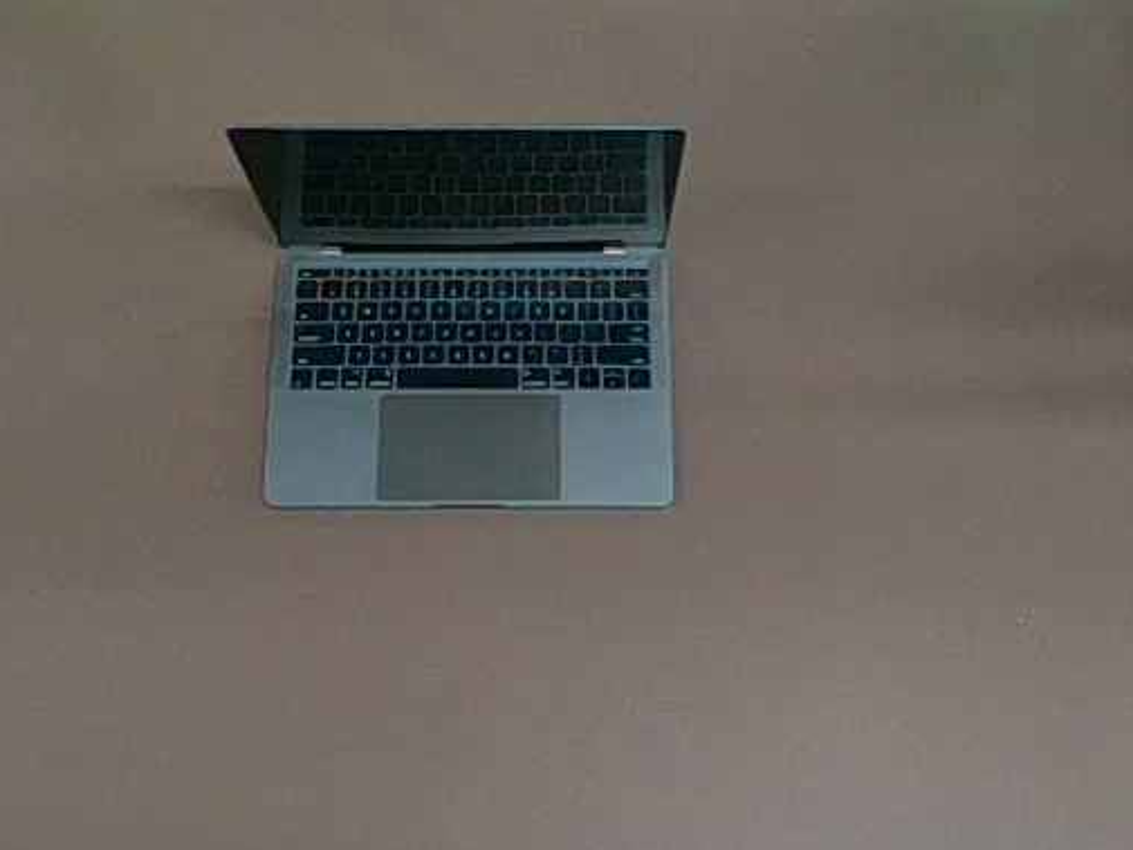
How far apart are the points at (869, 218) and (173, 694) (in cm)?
64.8
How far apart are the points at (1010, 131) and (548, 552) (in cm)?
51.8
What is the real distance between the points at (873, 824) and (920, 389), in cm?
33.0
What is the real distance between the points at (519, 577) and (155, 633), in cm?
26.7
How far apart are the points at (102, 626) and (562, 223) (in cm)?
46.3
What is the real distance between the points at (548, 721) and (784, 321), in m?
0.36
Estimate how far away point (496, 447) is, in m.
1.10
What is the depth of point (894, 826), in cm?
101.8
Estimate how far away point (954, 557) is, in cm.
108.1
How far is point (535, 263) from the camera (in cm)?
114.5
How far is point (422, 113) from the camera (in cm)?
120.0
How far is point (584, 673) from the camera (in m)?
1.05
